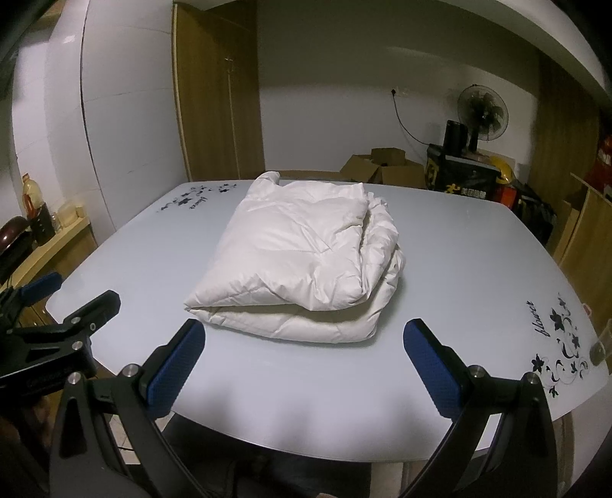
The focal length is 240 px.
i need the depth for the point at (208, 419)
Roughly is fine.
268 mm.
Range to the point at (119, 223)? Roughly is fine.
682 mm.
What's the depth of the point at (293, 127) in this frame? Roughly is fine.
1836 mm.
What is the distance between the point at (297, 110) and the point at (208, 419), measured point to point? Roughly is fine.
2067 mm.
